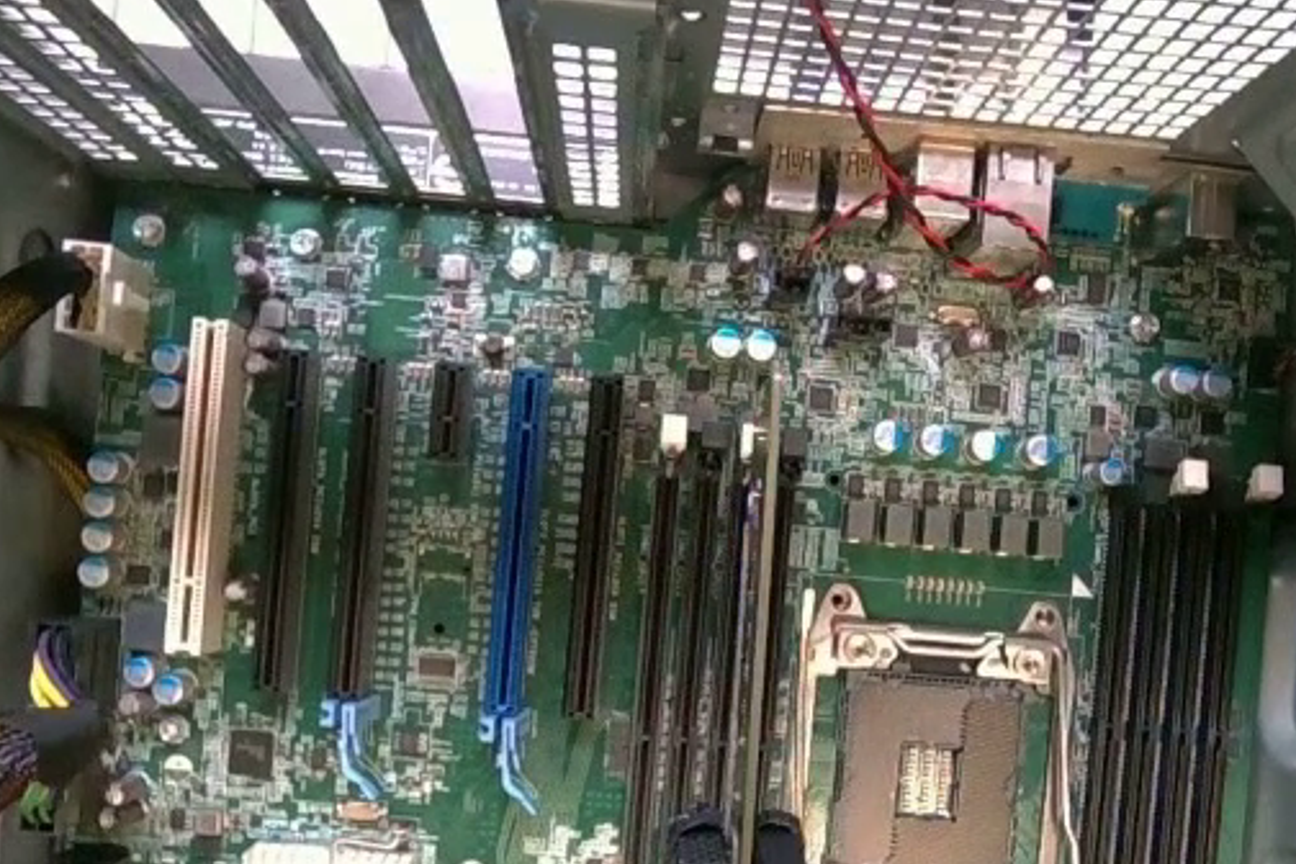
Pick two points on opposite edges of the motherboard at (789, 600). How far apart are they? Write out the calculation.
Real size ≈ 32.0 cm
Edges: (89, 606), (1259, 596)
Size in pixels = √((1259 − 89)² + (606 − 596)²) = 1170 px
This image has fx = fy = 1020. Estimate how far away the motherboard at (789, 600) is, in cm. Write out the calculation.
Depth = focal length × real size ÷ size in pixels = 1020 × 32.0 ÷ 1170 = 27.9 cm
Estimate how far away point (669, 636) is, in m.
0.274
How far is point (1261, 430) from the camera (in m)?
0.281
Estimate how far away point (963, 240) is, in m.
0.262
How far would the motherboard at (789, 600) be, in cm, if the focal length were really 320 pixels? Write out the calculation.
Depth = focal length × real size ÷ size in pixels = 320 × 32.0 ÷ 1170 = 8.8 cm
